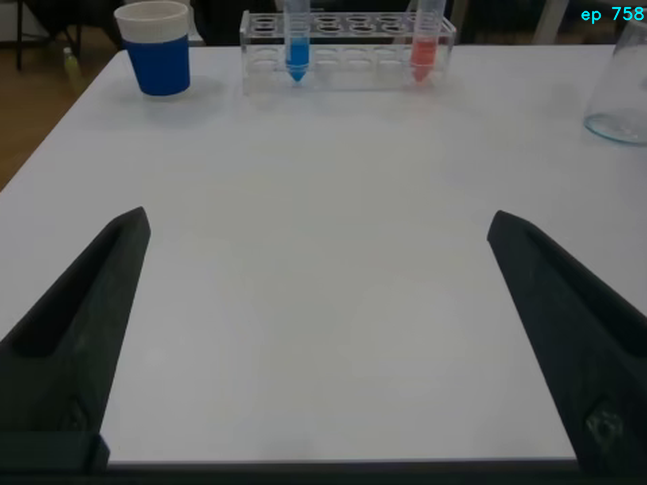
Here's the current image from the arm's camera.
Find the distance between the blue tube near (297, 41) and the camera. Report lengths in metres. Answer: 0.480 meters
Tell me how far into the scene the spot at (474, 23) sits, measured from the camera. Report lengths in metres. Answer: 2.906 meters
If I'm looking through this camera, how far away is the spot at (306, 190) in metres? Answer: 0.374 meters
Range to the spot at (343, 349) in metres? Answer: 0.259 meters
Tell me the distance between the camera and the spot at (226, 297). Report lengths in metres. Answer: 0.282 meters
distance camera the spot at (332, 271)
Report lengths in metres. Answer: 0.306 meters
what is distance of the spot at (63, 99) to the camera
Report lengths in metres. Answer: 2.073 meters
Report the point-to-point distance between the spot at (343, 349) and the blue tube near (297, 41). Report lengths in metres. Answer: 0.364 meters
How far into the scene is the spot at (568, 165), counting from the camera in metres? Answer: 0.424 meters
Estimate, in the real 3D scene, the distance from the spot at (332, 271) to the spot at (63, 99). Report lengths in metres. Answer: 2.323 meters
